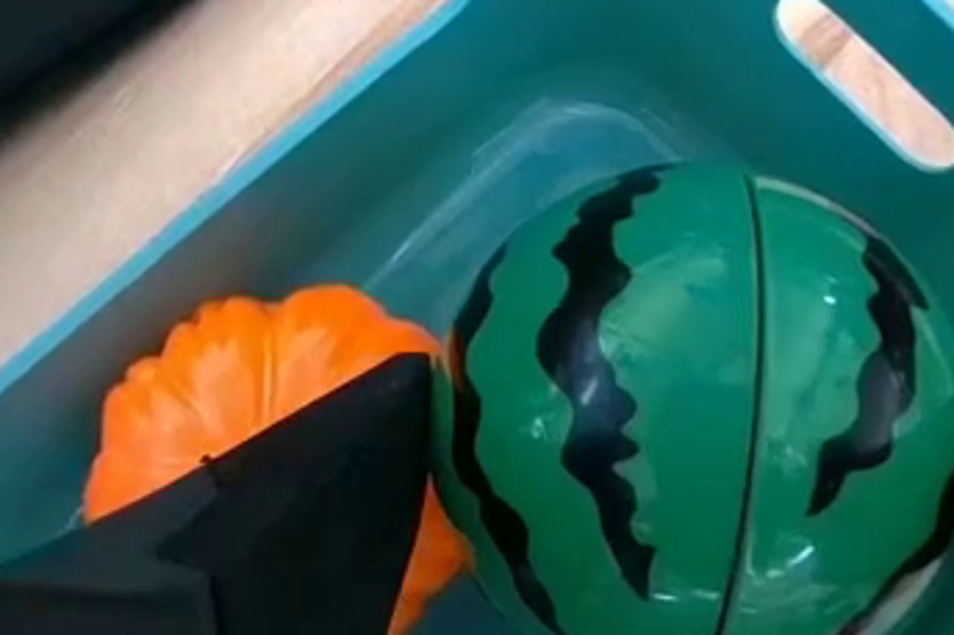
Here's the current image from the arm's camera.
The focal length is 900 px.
Q: quick check: the teal tupperware to the left of gripper? (yes/no)
A: yes
Q: So if the arm pushes the gripper 3 cm forward, do the fingertips end up past the teal tupperware or not? (yes/no)
A: no
Q: If the goal is to widen the gap to the teal tupperware, should the gripper travel up or down in the image?
A: down
Q: If someone slid the striped watermelon ball over to the teal tupperware, would it travel up or down in the frame?
A: up
Q: to bring the striped watermelon ball to the teal tupperware, closer to camera or farther from camera?
A: farther
